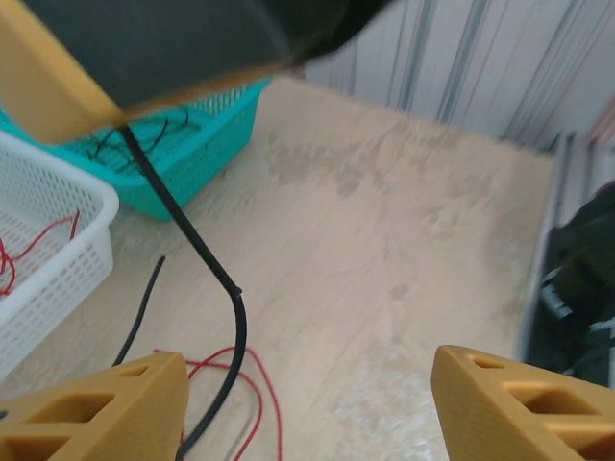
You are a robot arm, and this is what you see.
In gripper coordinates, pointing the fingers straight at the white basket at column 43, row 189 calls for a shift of 11.7 inches to the left and 2.9 inches down.
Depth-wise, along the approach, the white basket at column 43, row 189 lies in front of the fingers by 12.8 inches.
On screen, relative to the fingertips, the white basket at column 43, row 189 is higher.
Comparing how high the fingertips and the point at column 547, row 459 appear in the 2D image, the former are higher.
